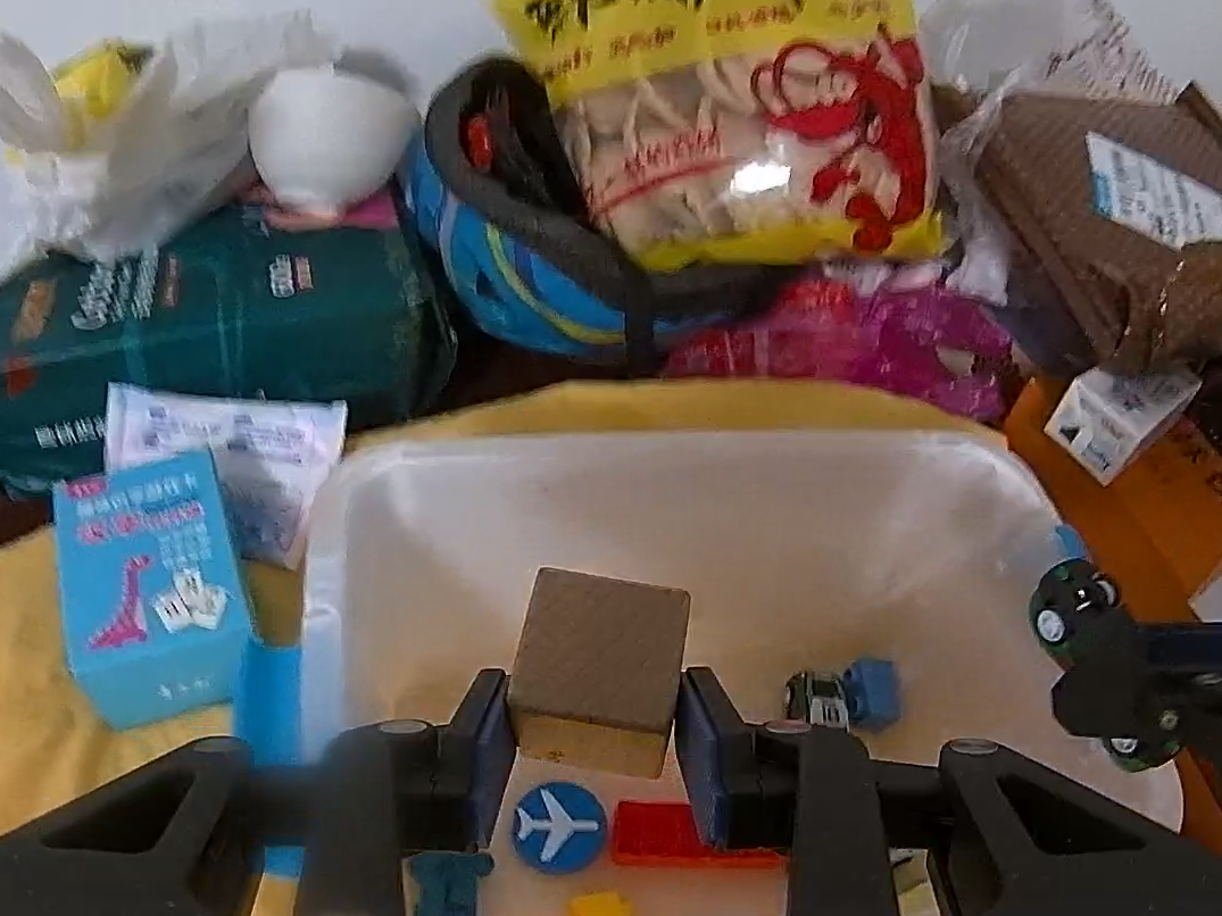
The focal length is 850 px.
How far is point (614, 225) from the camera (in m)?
0.480
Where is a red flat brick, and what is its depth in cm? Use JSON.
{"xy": [664, 831], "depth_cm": 33.5}
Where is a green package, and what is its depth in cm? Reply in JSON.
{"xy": [198, 329], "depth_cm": 39.1}
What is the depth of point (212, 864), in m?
0.072
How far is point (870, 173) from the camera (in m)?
0.432
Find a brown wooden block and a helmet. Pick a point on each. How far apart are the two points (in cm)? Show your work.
Brown wooden block: pixel (596, 664), depth ≈ 14.2 cm
Helmet: pixel (516, 260), depth ≈ 43.5 cm
Gap in the image plane ≈ 15.8 cm
Depth gap = 43.5 - 14.2 = 29.3 cm
Total distance = sqrt(gap in the image plane^2 + depth gap^2) = sqrt(15.8^2 + 29.3^2) = 33.3 cm
